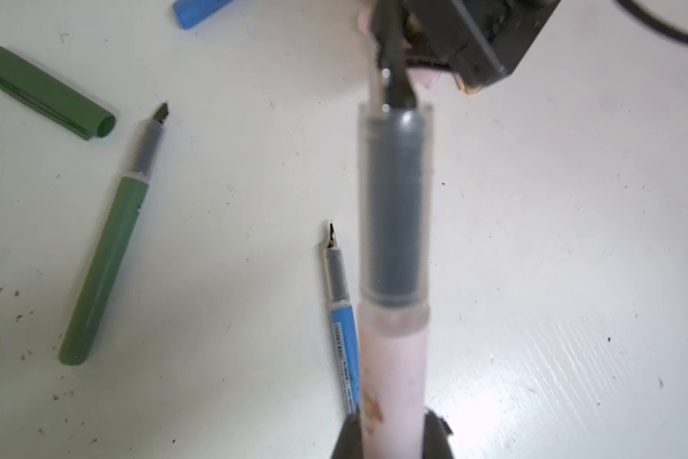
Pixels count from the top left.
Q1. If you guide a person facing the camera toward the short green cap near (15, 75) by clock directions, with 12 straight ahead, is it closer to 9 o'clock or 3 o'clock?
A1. 3 o'clock

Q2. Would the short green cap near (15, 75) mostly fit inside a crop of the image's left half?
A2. yes

